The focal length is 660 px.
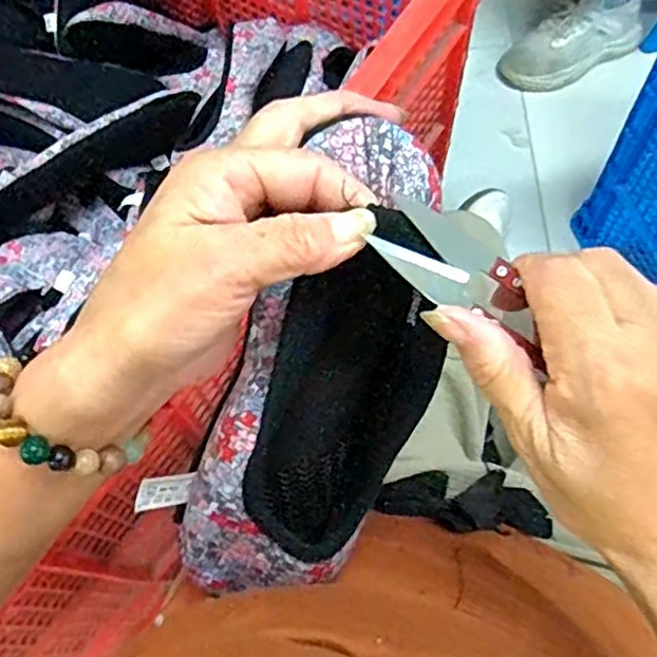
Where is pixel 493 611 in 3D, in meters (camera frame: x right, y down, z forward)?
(0.084, 0.143, 0.337)

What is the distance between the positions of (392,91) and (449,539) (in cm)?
35.1

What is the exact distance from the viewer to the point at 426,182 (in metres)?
0.243

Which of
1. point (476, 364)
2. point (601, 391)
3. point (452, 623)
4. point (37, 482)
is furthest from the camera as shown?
point (452, 623)

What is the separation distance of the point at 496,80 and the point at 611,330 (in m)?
1.169

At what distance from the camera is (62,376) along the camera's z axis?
22.0 cm

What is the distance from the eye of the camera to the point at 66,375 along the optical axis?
21.9 cm

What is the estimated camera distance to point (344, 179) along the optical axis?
23.0 centimetres

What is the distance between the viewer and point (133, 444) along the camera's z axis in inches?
10.39

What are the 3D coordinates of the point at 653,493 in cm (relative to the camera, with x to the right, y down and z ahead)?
(10.3, 5.3, 21.1)

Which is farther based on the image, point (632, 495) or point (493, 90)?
point (493, 90)

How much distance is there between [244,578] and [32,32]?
0.863 meters

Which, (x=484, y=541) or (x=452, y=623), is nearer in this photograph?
(x=452, y=623)

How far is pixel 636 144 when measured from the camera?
872 millimetres

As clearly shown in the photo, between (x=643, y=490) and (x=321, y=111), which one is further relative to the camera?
(x=321, y=111)

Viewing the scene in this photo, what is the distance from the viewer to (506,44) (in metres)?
1.272

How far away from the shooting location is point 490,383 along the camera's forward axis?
0.727 feet

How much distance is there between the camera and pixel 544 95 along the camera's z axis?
1.222 m

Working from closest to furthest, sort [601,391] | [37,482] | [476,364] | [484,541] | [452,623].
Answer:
1. [601,391]
2. [476,364]
3. [37,482]
4. [452,623]
5. [484,541]

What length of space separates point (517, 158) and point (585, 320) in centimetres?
104.5

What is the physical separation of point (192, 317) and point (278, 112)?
0.302ft

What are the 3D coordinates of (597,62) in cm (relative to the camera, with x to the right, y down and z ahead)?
(50.3, -49.7, 124.1)

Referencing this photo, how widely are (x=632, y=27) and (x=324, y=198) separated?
4.125 ft
